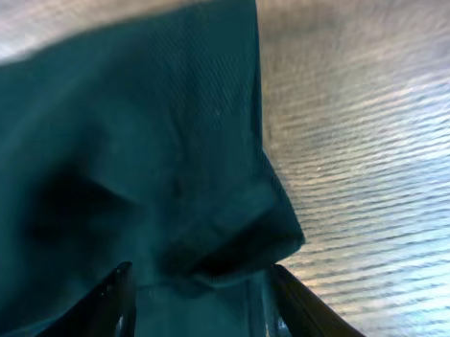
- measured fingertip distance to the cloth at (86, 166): 0.066 m
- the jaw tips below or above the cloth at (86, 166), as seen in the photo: below
